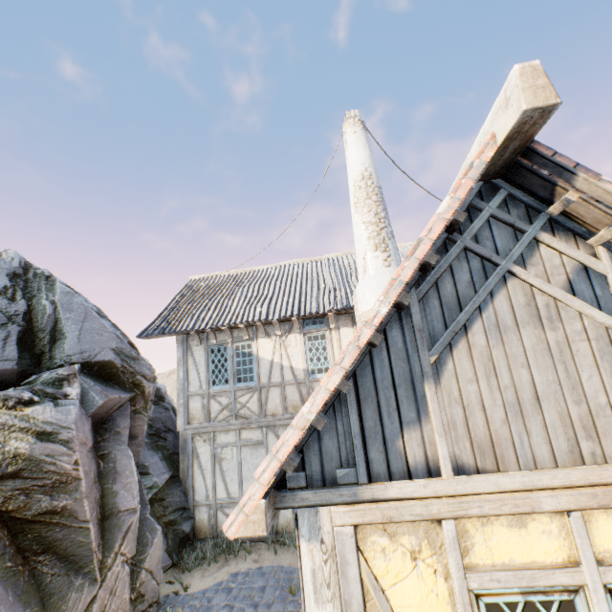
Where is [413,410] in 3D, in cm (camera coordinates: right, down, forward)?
(87, 85, 248)

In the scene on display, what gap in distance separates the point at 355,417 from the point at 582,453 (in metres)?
1.68

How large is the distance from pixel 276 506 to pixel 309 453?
0.46m

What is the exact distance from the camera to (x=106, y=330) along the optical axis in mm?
6371

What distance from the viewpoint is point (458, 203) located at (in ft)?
7.57

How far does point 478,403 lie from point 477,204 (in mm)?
1735

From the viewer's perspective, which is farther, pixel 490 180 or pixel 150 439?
pixel 150 439

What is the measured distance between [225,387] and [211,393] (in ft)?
1.43

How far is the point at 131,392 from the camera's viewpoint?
6332 millimetres

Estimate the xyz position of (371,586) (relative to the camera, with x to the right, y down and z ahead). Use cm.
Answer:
(47, 203, 221)

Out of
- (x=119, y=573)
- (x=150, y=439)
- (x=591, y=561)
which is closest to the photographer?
(x=591, y=561)

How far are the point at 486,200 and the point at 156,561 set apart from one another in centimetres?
802

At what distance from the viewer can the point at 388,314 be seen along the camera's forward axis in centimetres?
264

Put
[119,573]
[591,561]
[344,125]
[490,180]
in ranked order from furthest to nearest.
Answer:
[344,125] → [119,573] → [490,180] → [591,561]

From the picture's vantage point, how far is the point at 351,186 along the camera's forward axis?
9.26 m

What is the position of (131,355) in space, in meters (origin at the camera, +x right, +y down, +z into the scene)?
(-3.75, 1.06, 6.58)

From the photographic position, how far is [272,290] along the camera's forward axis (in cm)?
1056

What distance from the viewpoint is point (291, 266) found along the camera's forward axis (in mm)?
12609

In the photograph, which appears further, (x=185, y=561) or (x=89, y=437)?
(x=185, y=561)

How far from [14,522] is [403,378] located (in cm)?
556

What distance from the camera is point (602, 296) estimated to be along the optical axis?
250cm

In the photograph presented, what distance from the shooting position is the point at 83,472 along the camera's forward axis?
456 cm

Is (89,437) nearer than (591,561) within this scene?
No
